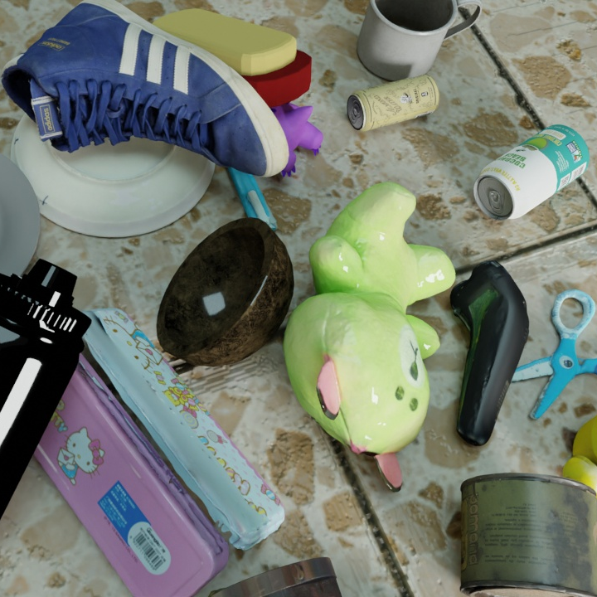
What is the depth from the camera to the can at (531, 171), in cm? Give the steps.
Edge pixels: (479, 208), (582, 137)
Actual size parallel to the image plane ≈ 11.3 cm
Apparent size = √((582 − 479)² + (208 − 137)²) = 125 px
Focal length ≈ 760 px
Distance from the camera = focal length × actual size / apparent size = 760 × 11.3 / 125 = 68.7 cm
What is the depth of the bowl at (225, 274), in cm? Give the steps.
Edge pixels: (226, 223), (226, 365)
Actual size parallel to the image plane ≈ 10.8 cm
Apparent size = 365 − 223 = 142 px
Distance from the camera = focal length × actual size / apparent size = 760 × 10.8 / 142 = 57.8 cm
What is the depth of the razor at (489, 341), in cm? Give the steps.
Edge pixels: (478, 265), (487, 442)
Actual size parallel to the image plane ≈ 14.3 cm
Apparent size = √((487 − 478)² + (442 − 265)²) = 177 px
Distance from the camera = focal length × actual size / apparent size = 760 × 14.3 / 177 = 61.4 cm
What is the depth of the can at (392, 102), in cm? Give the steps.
Edge pixels: (347, 115), (439, 91)
Actual size parallel to the image plane ≈ 9.0 cm
Apparent size = √((439 − 347)² + (115 − 91)²) = 95 px
Distance from the camera = focal length × actual size / apparent size = 760 × 9.0 / 95 = 72.0 cm
